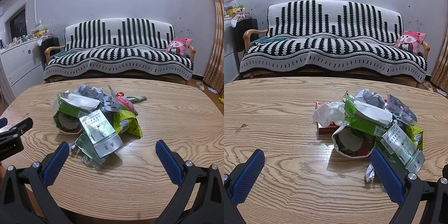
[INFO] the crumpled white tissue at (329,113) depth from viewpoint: 258 mm
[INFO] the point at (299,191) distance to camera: 184 mm
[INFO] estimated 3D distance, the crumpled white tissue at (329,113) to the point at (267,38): 1324 mm
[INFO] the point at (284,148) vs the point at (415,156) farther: the point at (284,148)
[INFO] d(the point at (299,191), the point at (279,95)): 307 mm
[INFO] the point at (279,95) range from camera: 392 mm
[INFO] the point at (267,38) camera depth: 1088 mm
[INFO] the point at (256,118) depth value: 300 mm
